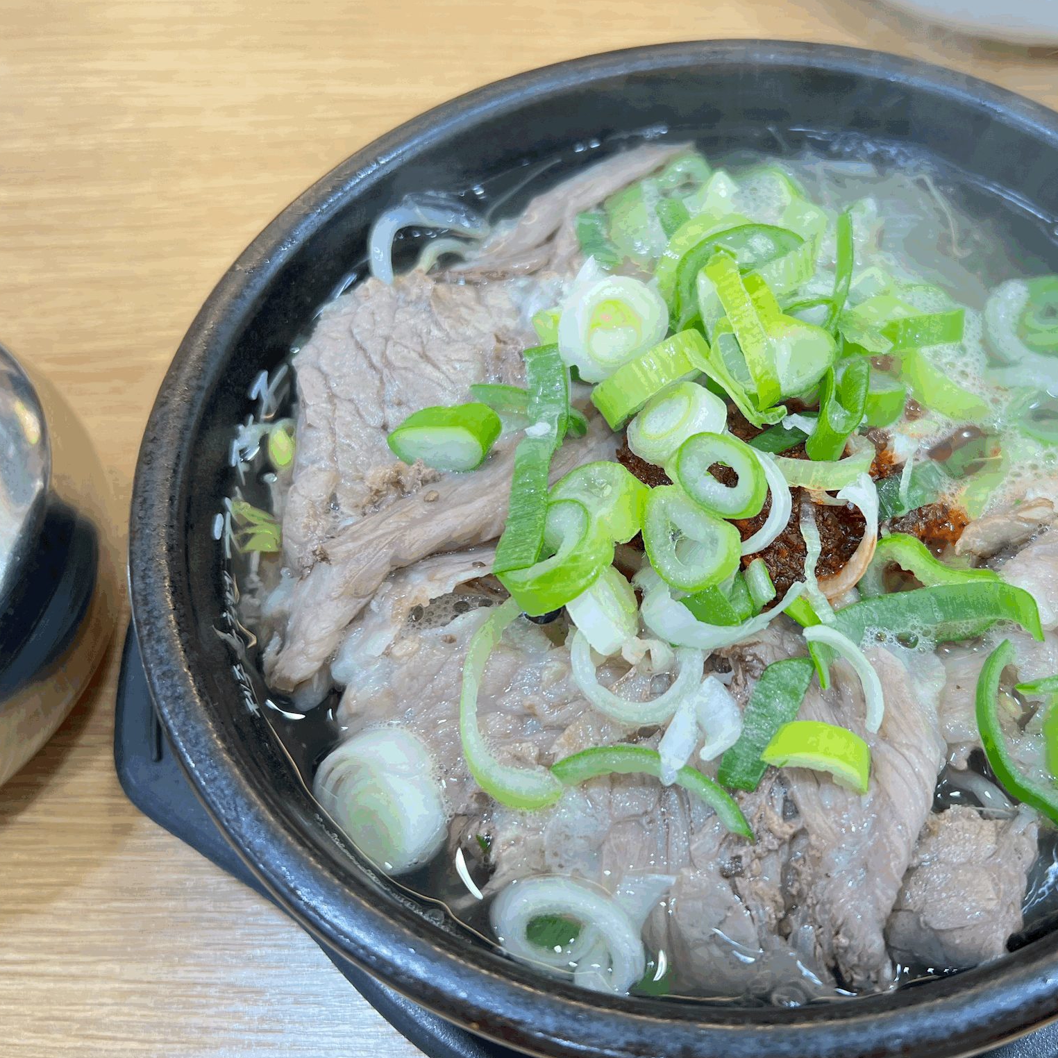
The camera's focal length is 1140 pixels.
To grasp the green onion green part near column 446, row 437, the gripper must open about 1.0 centimetres.
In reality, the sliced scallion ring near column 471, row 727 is 1.2 centimetres wide.
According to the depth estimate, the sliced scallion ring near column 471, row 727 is 15.7 centimetres from the camera.
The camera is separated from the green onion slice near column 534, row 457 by 16.4 centimetres.
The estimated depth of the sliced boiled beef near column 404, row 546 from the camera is 16.8 centimetres.
